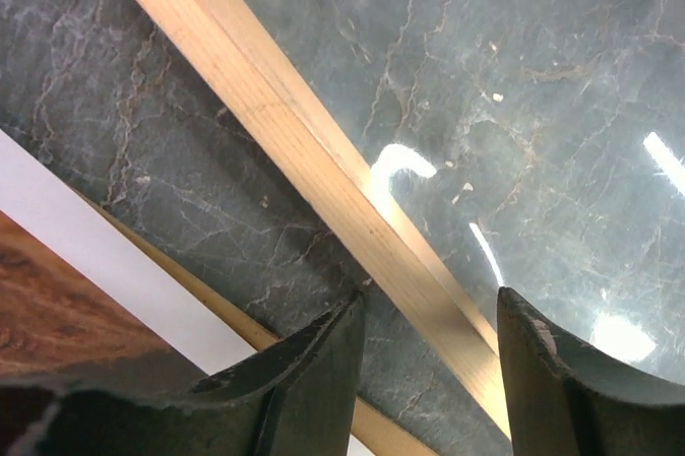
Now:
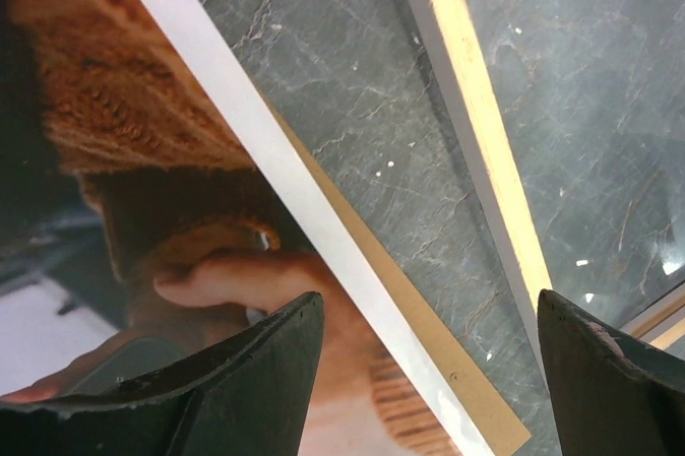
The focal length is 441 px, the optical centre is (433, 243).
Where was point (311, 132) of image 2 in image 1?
[223, 297]
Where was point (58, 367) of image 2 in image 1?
out of view
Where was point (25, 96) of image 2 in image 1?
out of view
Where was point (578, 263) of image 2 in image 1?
hidden
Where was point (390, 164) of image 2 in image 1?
hidden
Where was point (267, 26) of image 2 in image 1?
[131, 182]
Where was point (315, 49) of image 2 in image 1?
[203, 194]
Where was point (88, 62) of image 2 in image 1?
out of view
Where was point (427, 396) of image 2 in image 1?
out of view
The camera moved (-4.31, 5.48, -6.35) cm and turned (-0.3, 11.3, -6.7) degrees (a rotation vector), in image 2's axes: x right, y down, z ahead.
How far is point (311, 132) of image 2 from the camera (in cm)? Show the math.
Same point in image 1: (223, 297)
Lens distortion: small
Without the rotation = (223, 297) rotated by (0.3, -11.3, 6.7) degrees = (98, 268)
Parallax in x = 98 − 311 = -213 px
Pixels from centre = 98 − 433 = -335 px
Depth = (focal length × move right − pixels from centre × move ahead) ÷ parallax = (441 × (-4.31) − (-335) × (-6.35)) ÷ (-213) = (-1900.71 − 2127.25) ÷ (-213) = -4027.96 ÷ (-213) = 18.9 cm
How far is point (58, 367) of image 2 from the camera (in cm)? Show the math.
Same point in image 1: out of view, so can't triangulate
Depth by eye ≈ 17.4 cm
